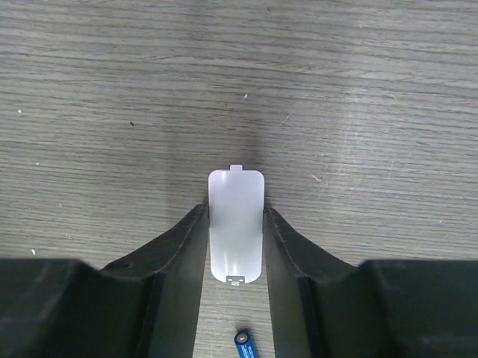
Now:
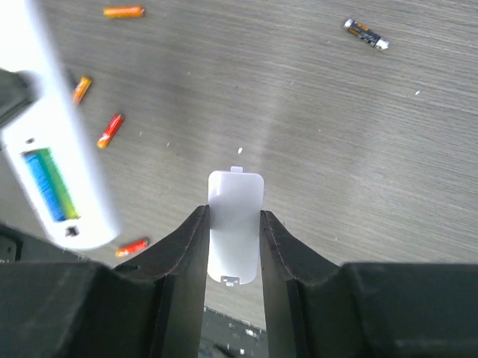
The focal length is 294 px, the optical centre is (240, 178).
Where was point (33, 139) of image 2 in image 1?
out of view
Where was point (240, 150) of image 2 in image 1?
hidden
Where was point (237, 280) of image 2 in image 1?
moved
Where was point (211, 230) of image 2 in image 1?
moved
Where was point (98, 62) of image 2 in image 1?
out of view
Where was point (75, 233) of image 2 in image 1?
out of view
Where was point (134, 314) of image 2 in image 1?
on the gripper
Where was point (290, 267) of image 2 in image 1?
on the gripper
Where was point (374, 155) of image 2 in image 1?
[424, 204]
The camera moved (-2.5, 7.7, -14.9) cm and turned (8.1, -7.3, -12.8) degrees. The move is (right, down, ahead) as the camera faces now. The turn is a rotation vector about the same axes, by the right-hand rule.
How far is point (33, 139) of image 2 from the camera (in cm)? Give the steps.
Match in image 1: out of view, so can't triangulate
Depth by eye ~ 15.1 cm
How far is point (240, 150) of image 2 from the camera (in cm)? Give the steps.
Match in image 1: hidden, so can't triangulate
Depth by eye ~ 30.4 cm
